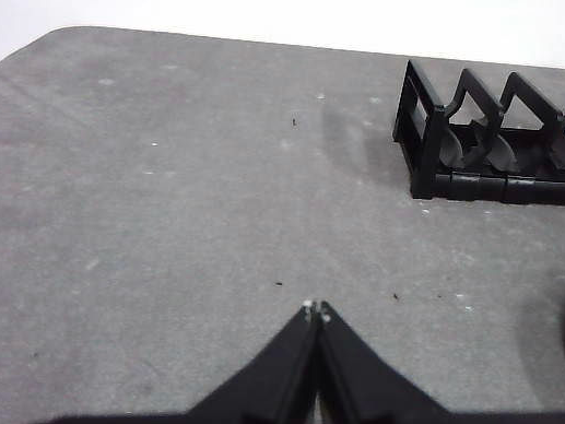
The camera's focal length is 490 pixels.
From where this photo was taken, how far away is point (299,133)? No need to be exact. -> Point (299,133) sits about 0.49 m away.
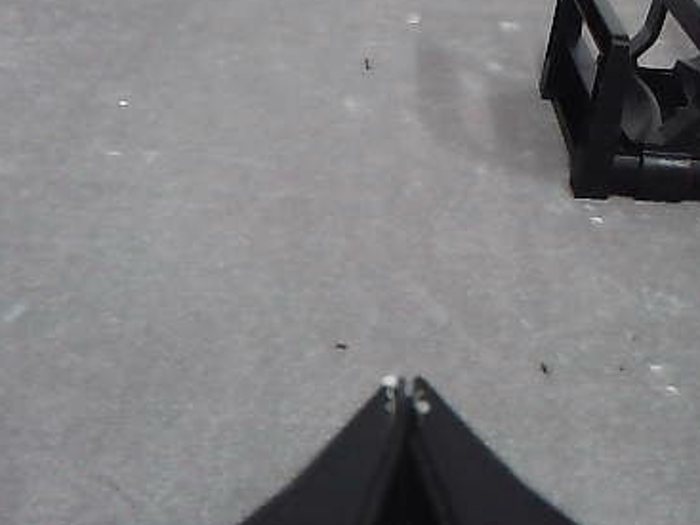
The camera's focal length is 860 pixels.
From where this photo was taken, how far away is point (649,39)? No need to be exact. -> Point (649,39) sits about 0.46 m away.
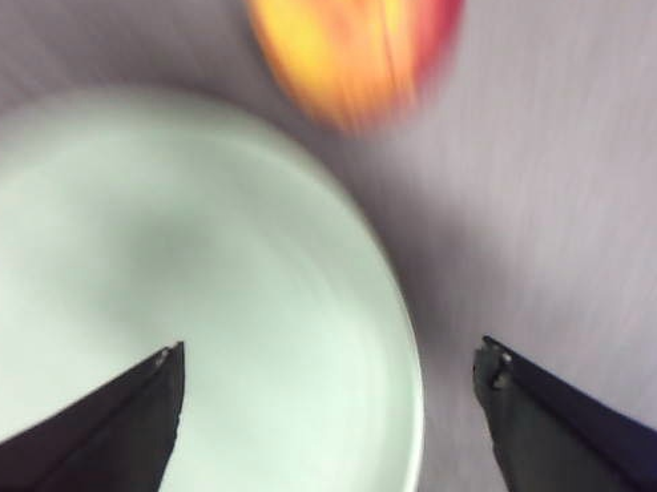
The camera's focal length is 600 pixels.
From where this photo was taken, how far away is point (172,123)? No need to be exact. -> Point (172,123) sits about 0.23 m away.
